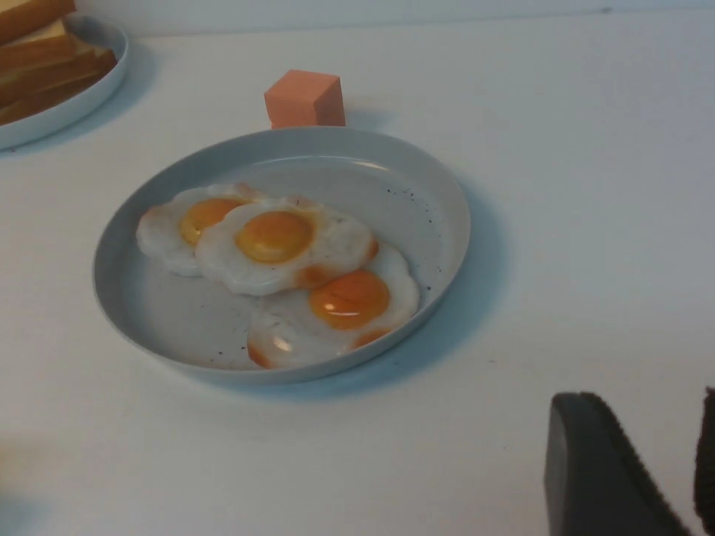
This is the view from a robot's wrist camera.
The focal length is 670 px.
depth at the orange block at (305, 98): 15.7 inches
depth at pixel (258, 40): 21.7 inches
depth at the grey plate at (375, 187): 15.0 inches
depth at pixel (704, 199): 13.7 inches
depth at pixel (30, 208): 16.1 inches
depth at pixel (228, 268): 12.7 inches
